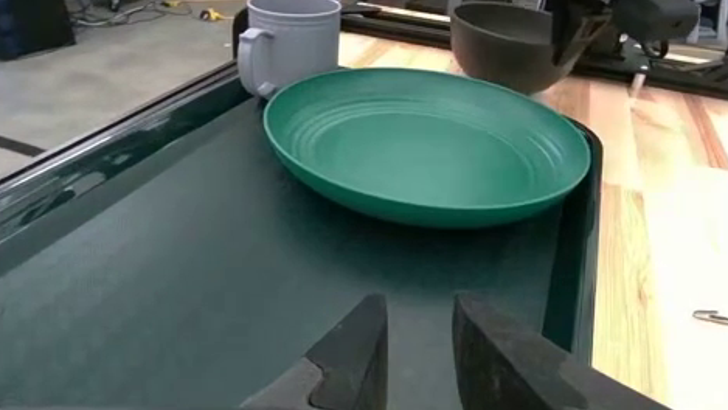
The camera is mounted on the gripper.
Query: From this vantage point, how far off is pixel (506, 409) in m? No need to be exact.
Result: 0.07 m
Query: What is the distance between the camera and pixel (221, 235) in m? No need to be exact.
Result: 0.32 m
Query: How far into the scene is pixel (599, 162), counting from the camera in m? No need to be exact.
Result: 0.40 m
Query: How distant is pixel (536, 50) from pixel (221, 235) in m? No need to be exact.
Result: 0.35 m
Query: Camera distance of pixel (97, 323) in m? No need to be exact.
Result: 0.26 m
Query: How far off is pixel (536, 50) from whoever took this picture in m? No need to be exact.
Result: 0.49 m
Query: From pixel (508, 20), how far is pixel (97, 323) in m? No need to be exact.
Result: 0.54 m
